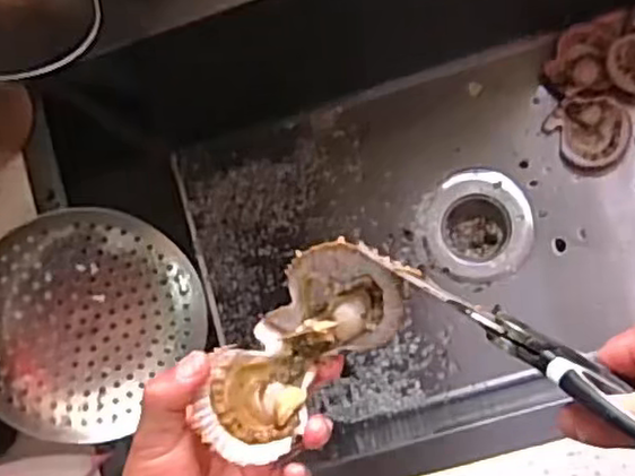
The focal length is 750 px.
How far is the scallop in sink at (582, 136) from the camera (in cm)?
73.4
